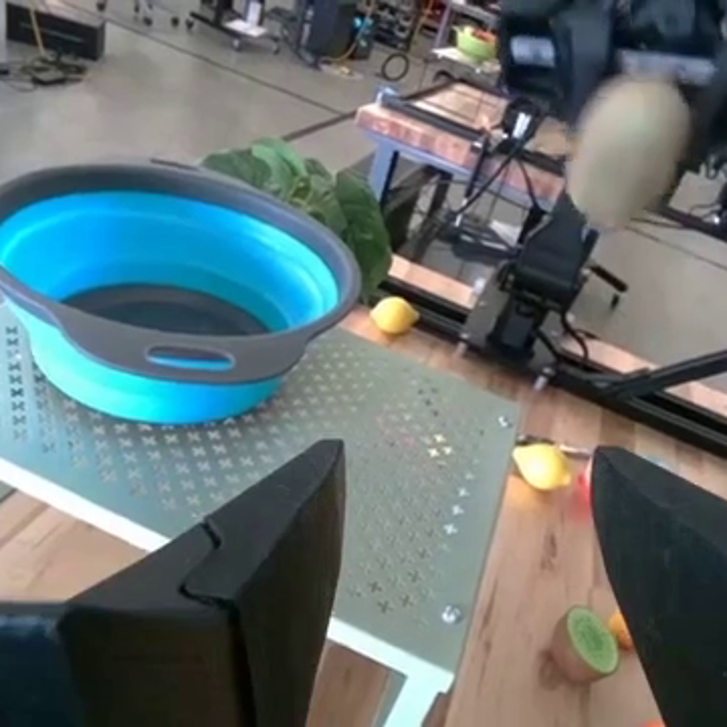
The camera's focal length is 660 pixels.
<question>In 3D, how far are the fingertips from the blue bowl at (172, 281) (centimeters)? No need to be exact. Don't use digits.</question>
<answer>thirty-seven centimetres</answer>
